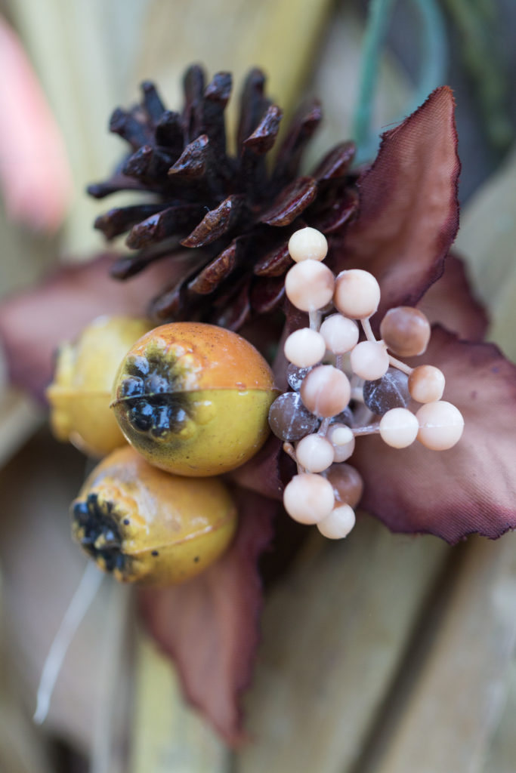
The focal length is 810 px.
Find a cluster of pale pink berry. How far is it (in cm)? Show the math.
Pixel: (350, 386)
Edge pixels: (320, 232), (348, 532)
Apparent span = √((348 − 320)² + (532 − 232)²) = 301 px
Actual span ≈ 4.0 cm
Depth = focal length × actual span ÷ apparent span = 810 × 4.0 ÷ 301 = 10.8 cm
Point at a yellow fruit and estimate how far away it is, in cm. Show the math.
Pixel: (193, 398)
Edge pixels: (119, 371), (267, 426)
Apparent span = √((267 − 119)² + (426 − 371)²) = 158 px
Actual span ≈ 2.1 cm
Depth = focal length × actual span ÷ apparent span = 810 × 2.1 ÷ 158 = 10.8 cm
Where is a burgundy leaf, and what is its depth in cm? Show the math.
Pixel: (216, 620)
Edge pixels: (199, 709), (244, 493)
Apparent span = √((244 − 199)² + (709 − 493)²) = 221 px
Actual span ≈ 3.7 cm
Depth = focal length × actual span ÷ apparent span = 810 × 3.7 ÷ 221 = 13.6 cm
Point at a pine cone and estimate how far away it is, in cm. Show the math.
Pixel: (220, 197)
Edge pixels: (199, 318), (253, 69)
Apparent span = √((253 − 199)² + (318 − 69)²) = 255 px
Actual span ≈ 3.8 cm
Depth = focal length × actual span ÷ apparent span = 810 × 3.8 ÷ 255 = 12.1 cm
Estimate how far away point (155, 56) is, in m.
0.19
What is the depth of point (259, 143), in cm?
11.6
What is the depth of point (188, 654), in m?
0.14
